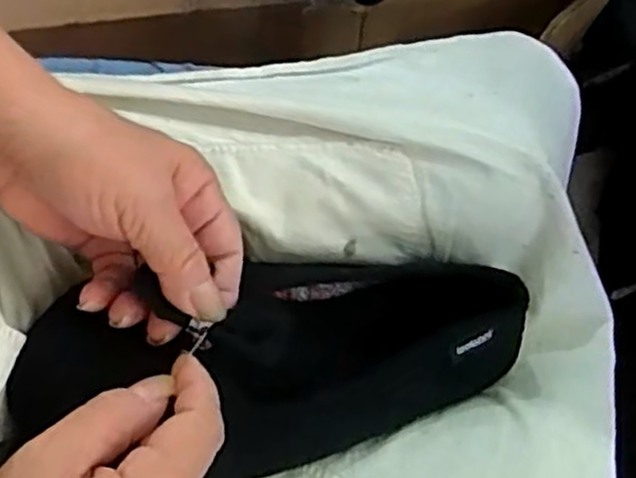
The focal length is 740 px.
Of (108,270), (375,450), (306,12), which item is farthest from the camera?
(306,12)

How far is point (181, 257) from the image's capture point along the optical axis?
30.7 centimetres

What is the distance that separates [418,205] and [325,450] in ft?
0.435

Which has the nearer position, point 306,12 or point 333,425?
point 333,425

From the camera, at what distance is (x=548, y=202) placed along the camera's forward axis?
0.405m

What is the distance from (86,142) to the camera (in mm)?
295

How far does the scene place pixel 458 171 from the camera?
38.6cm

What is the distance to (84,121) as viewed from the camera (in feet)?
0.980

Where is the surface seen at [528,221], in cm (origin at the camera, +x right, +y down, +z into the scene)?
(11.3, -0.9, 40.3)

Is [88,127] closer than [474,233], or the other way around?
[88,127]

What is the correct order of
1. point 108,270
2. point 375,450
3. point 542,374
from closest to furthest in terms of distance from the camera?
point 108,270
point 375,450
point 542,374

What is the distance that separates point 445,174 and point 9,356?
22.5 centimetres

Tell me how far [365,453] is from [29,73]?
0.236 metres

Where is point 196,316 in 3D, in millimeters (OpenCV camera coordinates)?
(-52, 33, 317)

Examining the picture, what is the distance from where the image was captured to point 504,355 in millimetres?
400

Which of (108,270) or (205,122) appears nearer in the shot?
(108,270)

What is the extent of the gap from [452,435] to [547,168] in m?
0.148

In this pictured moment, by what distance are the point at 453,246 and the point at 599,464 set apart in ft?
0.427

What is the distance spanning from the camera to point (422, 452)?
37.4cm

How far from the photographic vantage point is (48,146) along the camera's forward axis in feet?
0.953

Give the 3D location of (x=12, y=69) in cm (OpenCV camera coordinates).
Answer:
(-12.3, -6.8, 29.5)

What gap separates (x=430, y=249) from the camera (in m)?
0.407

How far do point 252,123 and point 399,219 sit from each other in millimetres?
91
